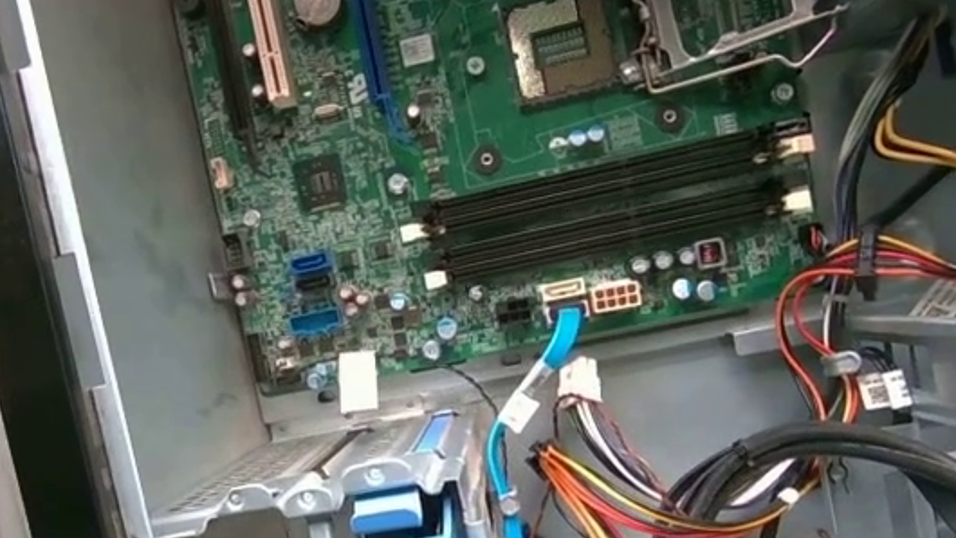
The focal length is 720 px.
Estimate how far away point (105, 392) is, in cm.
17.1
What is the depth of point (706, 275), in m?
0.293
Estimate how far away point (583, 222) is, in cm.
29.2
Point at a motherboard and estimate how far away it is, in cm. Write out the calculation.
Position in the image: (473, 130)
Opposite edges: (208, 158), (805, 158)
Span in pixels = 805 − 208 = 597 px
Physical span ≈ 24.8 cm
Distance = focal length × physical span ÷ span in pixels = 720 × 24.8 ÷ 597 = 29.9 cm
